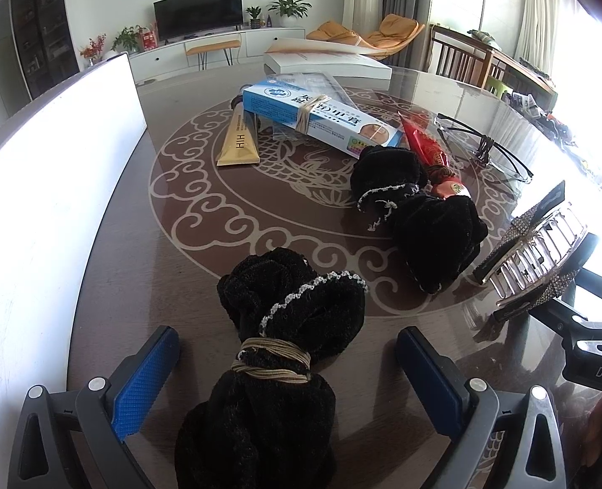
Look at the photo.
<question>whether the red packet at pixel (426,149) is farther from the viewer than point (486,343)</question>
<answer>yes</answer>
